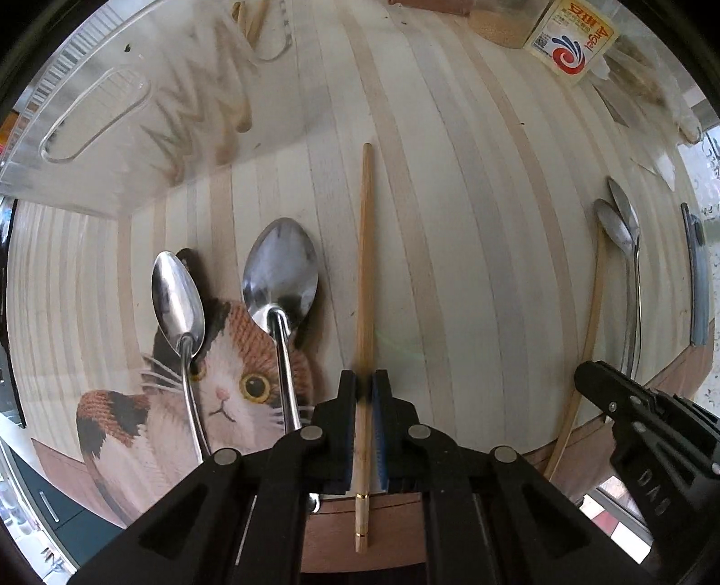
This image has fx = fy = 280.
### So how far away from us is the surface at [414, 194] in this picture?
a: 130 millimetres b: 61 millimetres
a

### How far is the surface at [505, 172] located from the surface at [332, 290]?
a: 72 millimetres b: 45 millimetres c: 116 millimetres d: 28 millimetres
c

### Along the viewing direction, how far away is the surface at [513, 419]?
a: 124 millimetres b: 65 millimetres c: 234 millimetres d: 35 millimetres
a

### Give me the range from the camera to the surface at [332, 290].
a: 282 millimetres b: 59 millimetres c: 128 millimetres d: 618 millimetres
c

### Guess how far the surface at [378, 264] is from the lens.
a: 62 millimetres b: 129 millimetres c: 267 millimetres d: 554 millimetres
b

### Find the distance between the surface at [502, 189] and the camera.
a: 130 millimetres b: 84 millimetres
a

